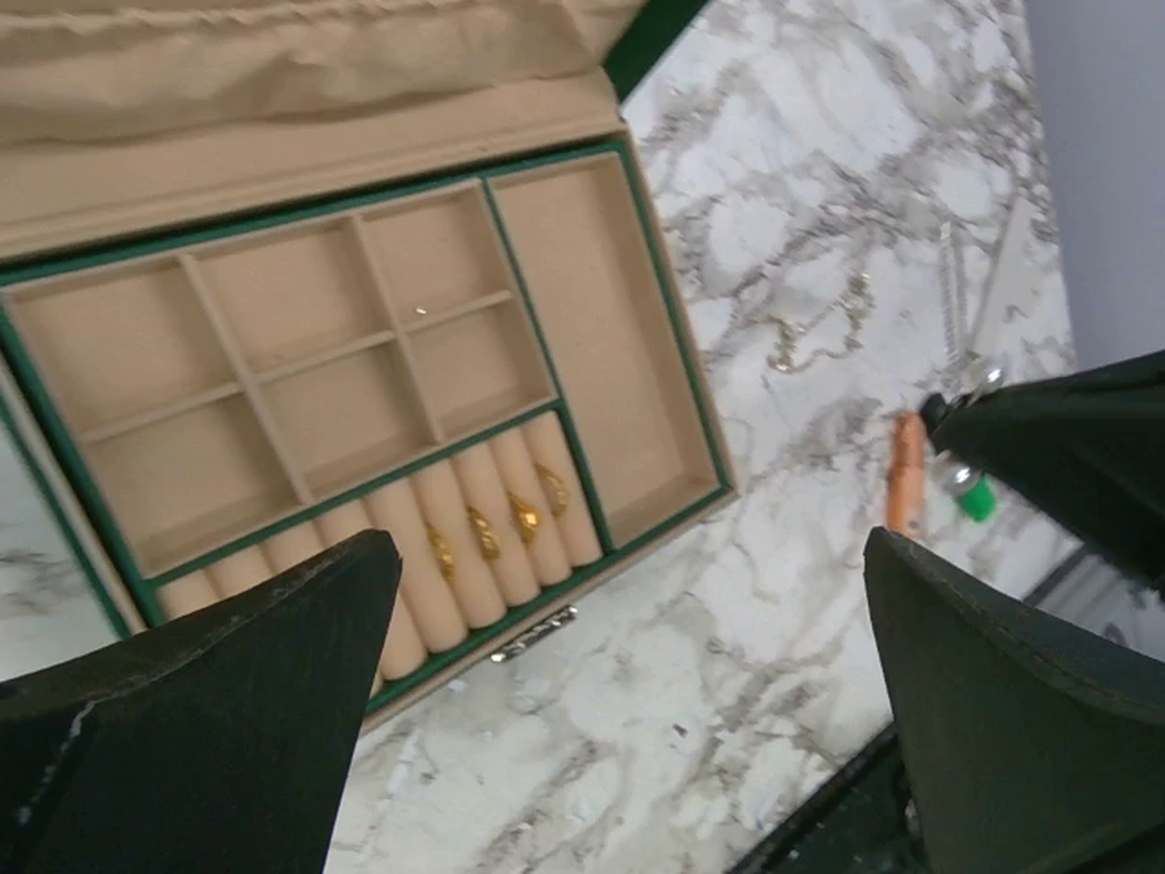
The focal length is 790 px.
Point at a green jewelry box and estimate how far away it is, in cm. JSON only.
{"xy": [303, 314], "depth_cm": 25.6}
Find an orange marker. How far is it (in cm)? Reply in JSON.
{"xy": [907, 459], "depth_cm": 52.6}
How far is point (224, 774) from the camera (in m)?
0.089
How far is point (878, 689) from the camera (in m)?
0.523
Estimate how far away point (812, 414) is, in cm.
47.9
